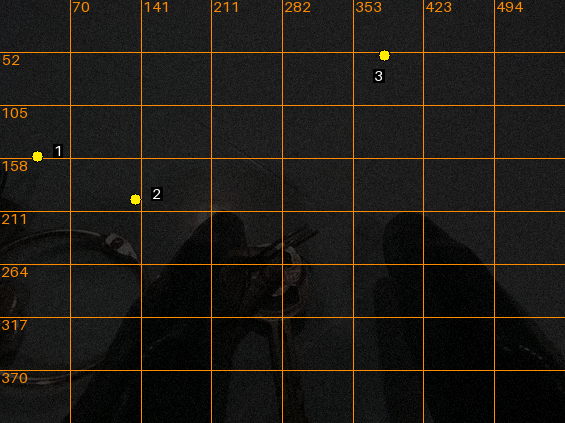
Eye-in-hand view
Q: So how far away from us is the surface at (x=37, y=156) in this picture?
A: approx. 122mm
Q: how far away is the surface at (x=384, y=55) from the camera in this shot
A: approx. 204mm
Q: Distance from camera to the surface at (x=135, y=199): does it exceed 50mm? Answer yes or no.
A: yes
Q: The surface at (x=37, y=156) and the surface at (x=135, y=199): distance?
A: approx. 37mm
